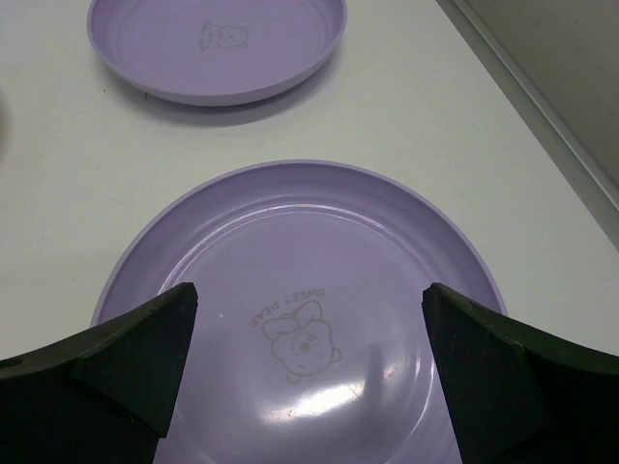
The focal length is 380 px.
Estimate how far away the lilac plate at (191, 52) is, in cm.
27.2
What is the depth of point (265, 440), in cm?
17.4
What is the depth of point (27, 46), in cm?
30.5
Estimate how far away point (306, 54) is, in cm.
30.4
